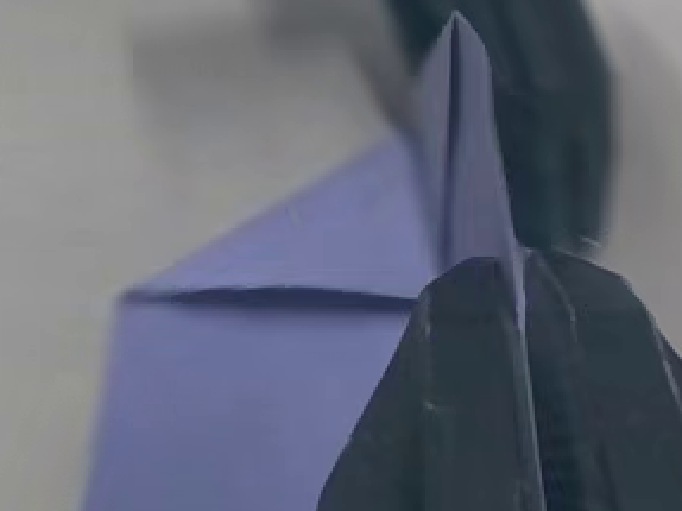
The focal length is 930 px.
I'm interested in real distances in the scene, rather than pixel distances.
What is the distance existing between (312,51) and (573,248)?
0.069 meters

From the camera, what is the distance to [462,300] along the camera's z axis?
0.080 m

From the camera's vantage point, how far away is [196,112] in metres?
0.166

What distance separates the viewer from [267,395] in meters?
0.131

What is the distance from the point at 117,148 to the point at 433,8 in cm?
5.8

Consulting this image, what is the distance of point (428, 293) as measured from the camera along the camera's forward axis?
0.272 ft

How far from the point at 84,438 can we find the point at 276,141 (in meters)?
0.063

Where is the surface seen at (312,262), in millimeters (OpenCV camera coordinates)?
(-4, 1, 147)

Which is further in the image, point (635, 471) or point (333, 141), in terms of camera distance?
point (333, 141)

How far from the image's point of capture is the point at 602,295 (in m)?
0.079

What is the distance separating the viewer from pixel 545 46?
148mm

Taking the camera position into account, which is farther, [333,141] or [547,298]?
[333,141]

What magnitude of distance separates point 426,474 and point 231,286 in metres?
0.081

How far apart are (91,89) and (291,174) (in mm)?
38

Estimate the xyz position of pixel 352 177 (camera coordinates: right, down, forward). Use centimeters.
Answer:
(0.2, -1.4, 16.2)

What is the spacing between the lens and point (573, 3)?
15.3 cm

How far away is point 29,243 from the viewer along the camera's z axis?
0.462ft

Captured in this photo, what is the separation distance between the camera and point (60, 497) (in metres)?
0.118

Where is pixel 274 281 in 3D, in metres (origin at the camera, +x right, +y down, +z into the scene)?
(-0.010, 0.004, 0.144)

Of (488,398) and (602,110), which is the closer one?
(488,398)

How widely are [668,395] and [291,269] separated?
0.084 m
